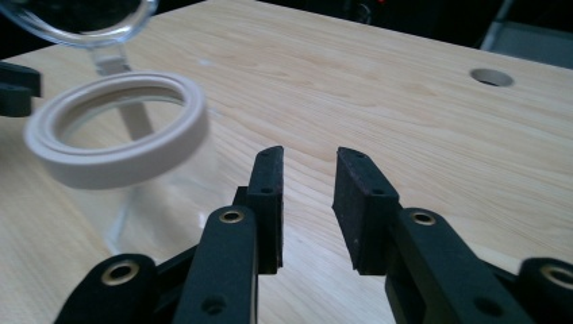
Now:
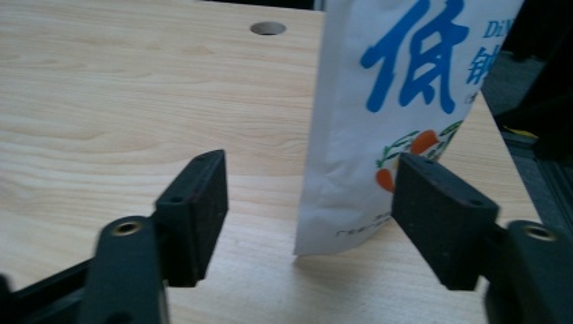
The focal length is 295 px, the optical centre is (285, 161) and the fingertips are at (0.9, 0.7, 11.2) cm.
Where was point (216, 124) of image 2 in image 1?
[458, 181]
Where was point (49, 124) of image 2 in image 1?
[292, 137]
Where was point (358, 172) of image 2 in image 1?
out of view
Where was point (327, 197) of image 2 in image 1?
out of view
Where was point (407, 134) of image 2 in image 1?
out of view
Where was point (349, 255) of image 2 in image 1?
out of view
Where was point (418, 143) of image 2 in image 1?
out of view
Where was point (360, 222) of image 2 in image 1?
out of view
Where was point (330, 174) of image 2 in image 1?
out of view
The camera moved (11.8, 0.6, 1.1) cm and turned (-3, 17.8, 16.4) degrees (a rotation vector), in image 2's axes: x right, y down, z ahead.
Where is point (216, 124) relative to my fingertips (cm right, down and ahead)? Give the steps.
Match in image 1: (458, 181)
Lens distortion: small
Without the rotation = (458, 181) rotated by (3, -17.8, -16.4) degrees = (349, 132)
Shift in x = 349 − 216 = 133 px
Pixels from centre = 349 − 285 = 64 px
Depth = (focal length × move right − pixels from centre × move ahead) / shift = (295 × 11.8 − 64 × 1.1) / 133 = (3481 − 70.4) / 133 = 3410.6 / 133 = 25.6 cm
Right of the camera = (x − centre x) × depth / focal length = (216 − 285) × 25.6 / 295 = -6.0 cm
Down from the camera = (y − centre y) × depth / focal length = (124 − 161) × 25.6 / 295 = -3.2 cm
Offset = (right, down, depth) − fingertips = (-6.0, -3.2, 25.6) − (0.9, 0.7, 11.2) = (-6.9, -3.9, 14.4) cm
Between the fingers? no
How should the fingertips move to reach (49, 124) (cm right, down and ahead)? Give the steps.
Match in image 1: (292, 137)
Lens distortion: small
Without the rotation = (292, 137) rotated by (3, -17.8, -16.4) degrees = (189, 133)
Shift in x = 189 − 49 = 140 px
Pixels from centre = 189 − 285 = -96 px
Depth = (focal length × move right − pixels from centre × move ahead) / shift = (295 × 11.8 − (-96) × 1.1) / 140 = (3481 − (-105.6)) / 140 = 3586.6 / 140 = 25.6 cm
Right of the camera ≈ -20.8 cm
Down from the camera ≈ -3.3 cm
Offset = (right, down, depth) − fingertips = (-20.8, -3.3, 25.6) − (0.9, 0.7, 11.2) = (-21.7, -4.0, 14.4) cm
Between the fingers? no
